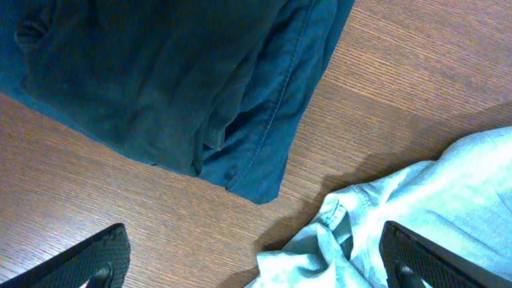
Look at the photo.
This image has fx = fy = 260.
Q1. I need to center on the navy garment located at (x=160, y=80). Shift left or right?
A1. left

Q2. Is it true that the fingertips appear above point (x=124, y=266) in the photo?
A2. yes

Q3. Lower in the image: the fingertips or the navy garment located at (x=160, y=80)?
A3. the fingertips

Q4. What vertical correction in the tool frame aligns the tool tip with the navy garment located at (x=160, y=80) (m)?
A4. up by 0.039

